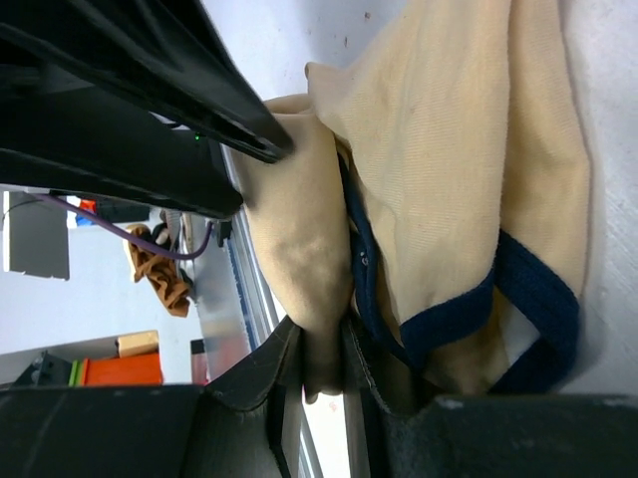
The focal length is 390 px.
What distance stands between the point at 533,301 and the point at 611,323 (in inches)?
0.45

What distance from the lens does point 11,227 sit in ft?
2.727

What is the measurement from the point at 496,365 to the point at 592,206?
0.126ft

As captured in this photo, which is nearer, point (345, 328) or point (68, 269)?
point (345, 328)

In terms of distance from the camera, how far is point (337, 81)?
0.348 ft

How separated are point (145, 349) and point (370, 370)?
7.146ft

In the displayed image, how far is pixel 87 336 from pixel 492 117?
2.241 meters

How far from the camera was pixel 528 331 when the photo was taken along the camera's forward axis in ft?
0.246

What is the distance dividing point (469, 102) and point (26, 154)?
92mm

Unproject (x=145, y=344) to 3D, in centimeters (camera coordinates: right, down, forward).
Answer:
(-92.3, 50.1, 197.5)

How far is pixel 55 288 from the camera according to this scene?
6.180ft

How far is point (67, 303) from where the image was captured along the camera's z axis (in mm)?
1889

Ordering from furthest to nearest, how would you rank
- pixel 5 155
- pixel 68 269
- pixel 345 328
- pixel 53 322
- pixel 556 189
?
pixel 53 322
pixel 68 269
pixel 345 328
pixel 5 155
pixel 556 189

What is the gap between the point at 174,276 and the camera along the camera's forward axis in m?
0.782

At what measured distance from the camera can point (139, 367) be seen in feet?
6.355

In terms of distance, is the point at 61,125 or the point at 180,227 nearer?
the point at 61,125

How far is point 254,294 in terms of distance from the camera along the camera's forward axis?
0.305 metres

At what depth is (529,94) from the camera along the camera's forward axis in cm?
6.4

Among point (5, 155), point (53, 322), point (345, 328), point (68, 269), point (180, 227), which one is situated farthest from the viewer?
point (53, 322)

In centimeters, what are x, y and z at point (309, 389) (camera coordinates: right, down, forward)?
(-0.6, 4.9, 13.2)

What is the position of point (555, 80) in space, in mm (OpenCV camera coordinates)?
(37, -27, 63)

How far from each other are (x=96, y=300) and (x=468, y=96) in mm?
2238

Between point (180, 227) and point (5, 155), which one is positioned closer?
point (5, 155)
